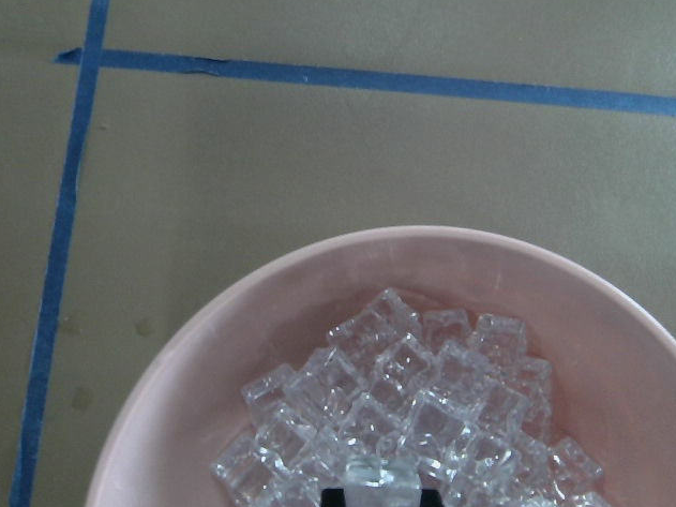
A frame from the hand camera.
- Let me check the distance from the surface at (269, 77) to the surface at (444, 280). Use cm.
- 14.9 cm
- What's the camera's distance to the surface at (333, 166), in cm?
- 25.7 cm
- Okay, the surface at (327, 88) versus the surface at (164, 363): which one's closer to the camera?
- the surface at (164, 363)
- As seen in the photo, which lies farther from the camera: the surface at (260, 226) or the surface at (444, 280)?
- the surface at (260, 226)
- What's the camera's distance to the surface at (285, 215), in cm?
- 25.4 cm
